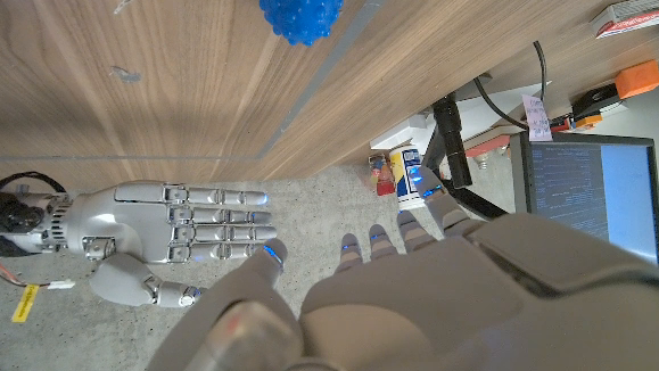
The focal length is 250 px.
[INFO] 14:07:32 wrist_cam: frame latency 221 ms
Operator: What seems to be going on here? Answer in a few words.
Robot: Robot hands being tested at a desk
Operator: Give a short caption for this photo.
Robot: Two robotic hands beside a wooden table
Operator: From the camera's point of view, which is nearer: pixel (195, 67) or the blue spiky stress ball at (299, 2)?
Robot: blue spiky stress ball at (299, 2)
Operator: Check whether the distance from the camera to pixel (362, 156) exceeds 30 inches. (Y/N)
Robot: Y
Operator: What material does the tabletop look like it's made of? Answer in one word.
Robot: Wood
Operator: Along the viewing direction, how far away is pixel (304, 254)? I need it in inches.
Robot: 34.5
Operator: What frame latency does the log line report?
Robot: 221 ms
